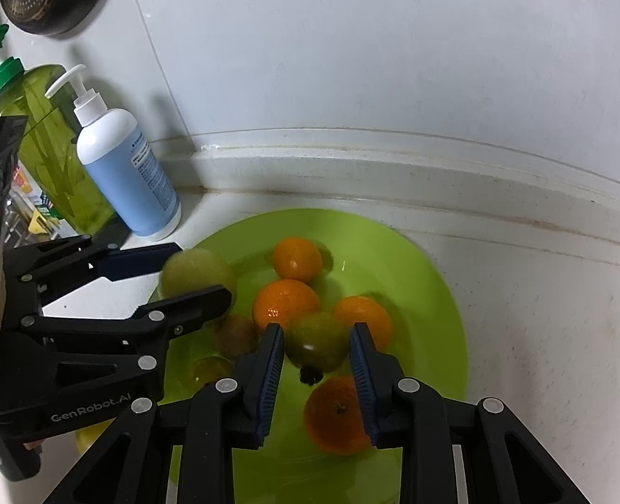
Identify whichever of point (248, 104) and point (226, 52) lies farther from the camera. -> point (248, 104)
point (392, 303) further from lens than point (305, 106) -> no
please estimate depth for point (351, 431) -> approx. 11.3 cm
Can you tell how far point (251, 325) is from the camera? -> approx. 16.8 cm
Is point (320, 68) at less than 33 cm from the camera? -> yes
